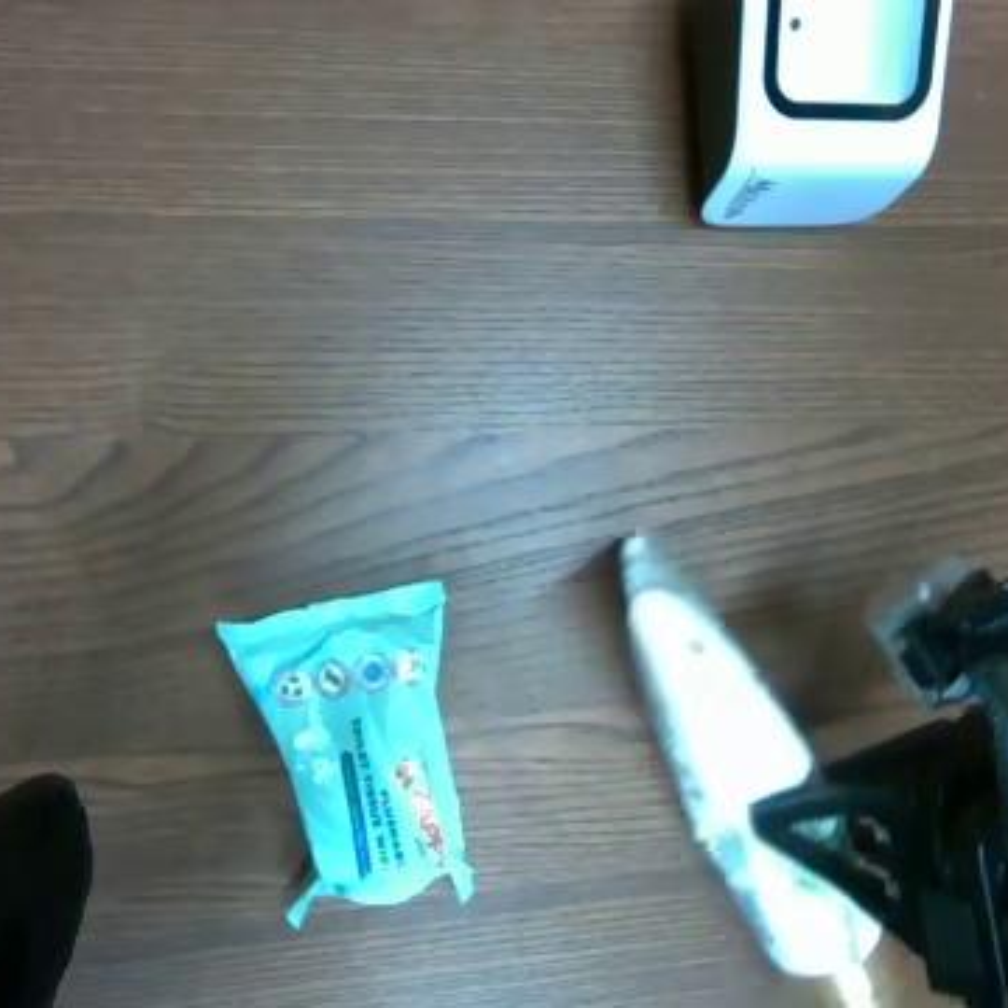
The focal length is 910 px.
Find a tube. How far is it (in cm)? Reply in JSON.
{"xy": [709, 735], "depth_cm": 36.6}
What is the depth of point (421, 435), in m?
0.381
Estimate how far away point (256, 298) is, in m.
0.369
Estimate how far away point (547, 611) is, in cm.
38.9
